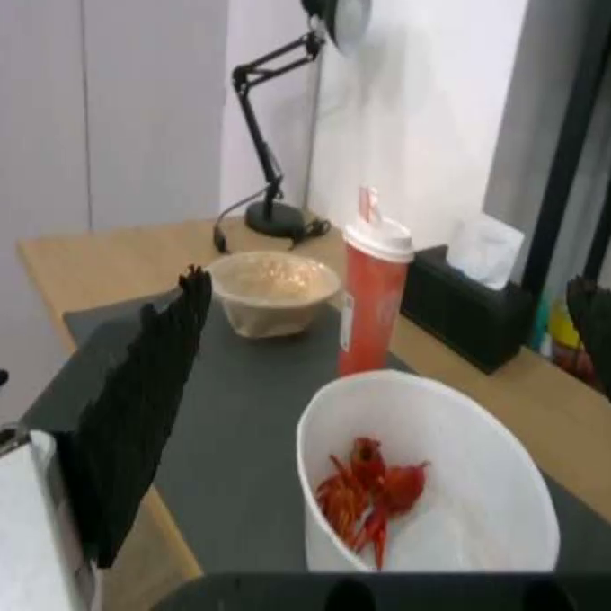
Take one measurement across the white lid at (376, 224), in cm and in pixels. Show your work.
Physical span ≈ 6.7 cm
Edges: (357, 216), (412, 240)
Span in the image = sqrt((412 - 357)^2 + (240 - 216)^2) = 60 px
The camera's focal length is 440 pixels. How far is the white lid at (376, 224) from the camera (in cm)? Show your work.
Depth = focal length * physical span / span in the image = 440 * 6.7 / 60 = 49.1 cm
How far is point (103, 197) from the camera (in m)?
1.251
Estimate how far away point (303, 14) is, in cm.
116.6
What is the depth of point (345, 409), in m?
0.460
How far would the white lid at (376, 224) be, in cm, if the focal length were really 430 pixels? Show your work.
Depth = focal length * physical span / span in the image = 430 * 6.7 / 60 = 48.0 cm
